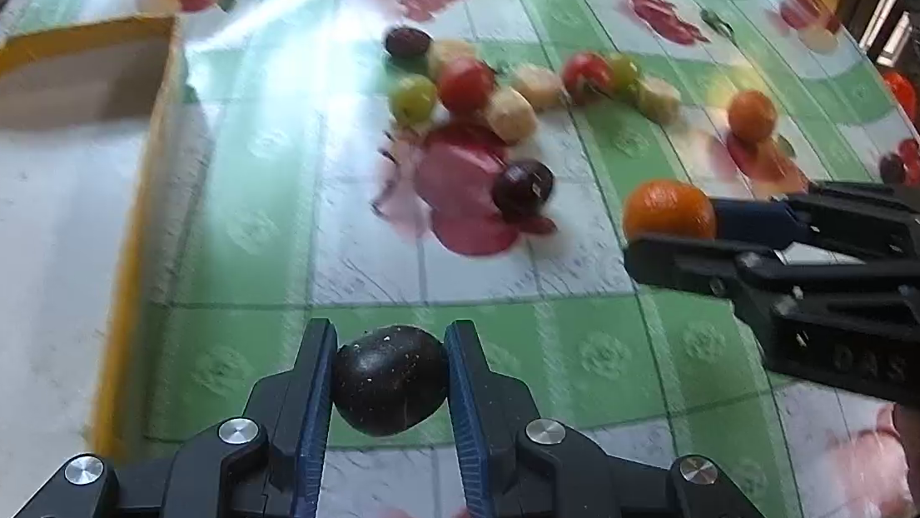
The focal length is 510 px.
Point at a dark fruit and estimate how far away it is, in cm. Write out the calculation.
Pixel: (391, 379)
Opposite edges: (390, 326), (390, 435)
Size in the image = 435 − 326 = 109 px
Actual size ≈ 2.4 cm
Distance = focal length × actual size / size in the image = 510 × 2.4 / 109 = 11.2 cm
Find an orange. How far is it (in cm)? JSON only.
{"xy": [664, 206], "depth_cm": 16.0}
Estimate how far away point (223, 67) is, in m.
0.307
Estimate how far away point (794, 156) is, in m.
0.270
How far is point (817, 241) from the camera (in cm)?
14.2
